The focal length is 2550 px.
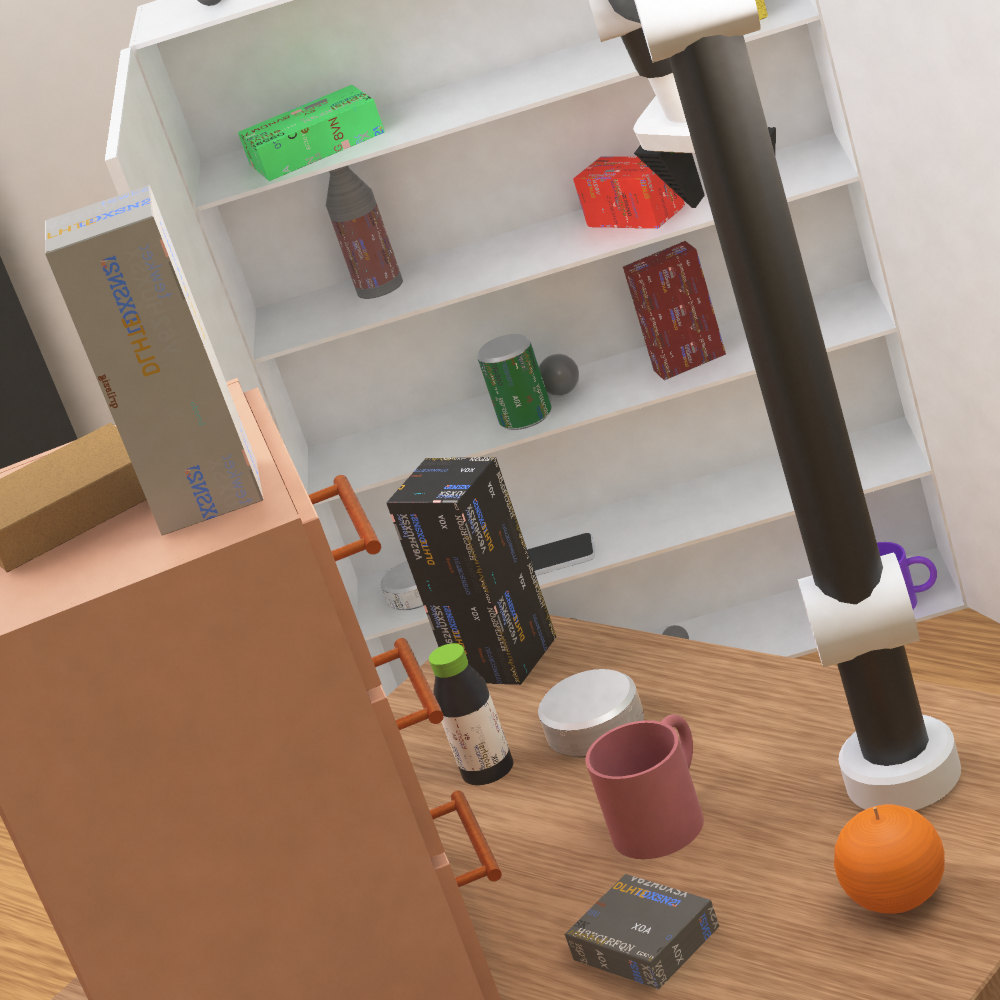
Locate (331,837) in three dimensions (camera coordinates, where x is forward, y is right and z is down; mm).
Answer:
(1747, -116, 232)

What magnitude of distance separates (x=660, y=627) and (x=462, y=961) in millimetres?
1919

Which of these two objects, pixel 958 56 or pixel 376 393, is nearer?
pixel 958 56

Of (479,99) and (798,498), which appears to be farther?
(479,99)

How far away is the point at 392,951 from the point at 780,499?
177.5cm

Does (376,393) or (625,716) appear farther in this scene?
(376,393)

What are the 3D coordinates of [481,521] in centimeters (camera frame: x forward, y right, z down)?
(218.8, -1.6, 1.8)

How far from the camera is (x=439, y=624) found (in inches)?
88.47

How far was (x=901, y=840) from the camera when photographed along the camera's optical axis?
1789mm

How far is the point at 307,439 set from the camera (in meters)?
3.536

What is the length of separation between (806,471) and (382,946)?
0.450 m

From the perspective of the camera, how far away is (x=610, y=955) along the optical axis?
72.78 inches

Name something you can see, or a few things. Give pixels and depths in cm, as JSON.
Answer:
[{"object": "can", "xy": [587, 709], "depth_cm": 211.2}]

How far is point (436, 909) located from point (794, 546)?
6.374 ft

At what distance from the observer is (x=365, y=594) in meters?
3.594

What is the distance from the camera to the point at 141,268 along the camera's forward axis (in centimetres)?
160.2

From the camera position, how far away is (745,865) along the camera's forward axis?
6.319ft

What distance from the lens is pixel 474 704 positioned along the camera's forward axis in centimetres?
209.0
